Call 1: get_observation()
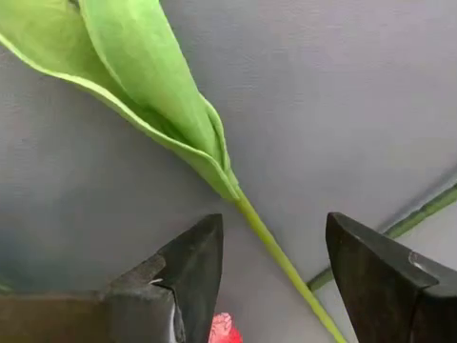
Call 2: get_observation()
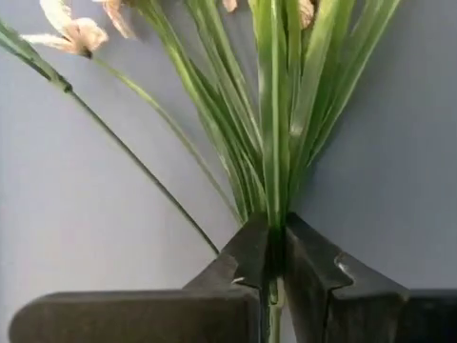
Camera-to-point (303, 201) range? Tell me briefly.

That's 11.1 centimetres.

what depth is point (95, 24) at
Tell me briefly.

Somewhere near 12.9 centimetres.

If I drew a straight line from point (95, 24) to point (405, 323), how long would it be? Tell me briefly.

Straight line: 14.4 centimetres.

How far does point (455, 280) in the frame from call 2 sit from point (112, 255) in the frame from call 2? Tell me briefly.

approx 13.9 centimetres

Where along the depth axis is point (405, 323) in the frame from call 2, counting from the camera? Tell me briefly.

Depth: 3.4 centimetres.

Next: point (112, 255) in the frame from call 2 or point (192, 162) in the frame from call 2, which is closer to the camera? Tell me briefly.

The nearer one is point (192, 162) in the frame from call 2.

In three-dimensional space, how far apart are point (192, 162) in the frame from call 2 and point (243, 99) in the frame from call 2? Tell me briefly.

About 3.3 centimetres.

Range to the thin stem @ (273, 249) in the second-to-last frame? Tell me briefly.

11.9 centimetres, roughly.

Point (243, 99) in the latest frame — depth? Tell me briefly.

11.2 centimetres from the camera.

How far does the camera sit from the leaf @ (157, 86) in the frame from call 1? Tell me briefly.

About 7.0 centimetres from the camera.

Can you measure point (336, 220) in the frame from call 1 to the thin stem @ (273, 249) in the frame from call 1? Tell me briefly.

About 3.3 centimetres.

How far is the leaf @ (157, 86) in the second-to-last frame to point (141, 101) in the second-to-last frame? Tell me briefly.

About 0.6 centimetres apart.

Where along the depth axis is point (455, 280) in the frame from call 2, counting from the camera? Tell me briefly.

It's roughly 9.5 centimetres from the lens.

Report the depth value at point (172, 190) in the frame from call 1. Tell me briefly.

Approximately 9.4 centimetres.

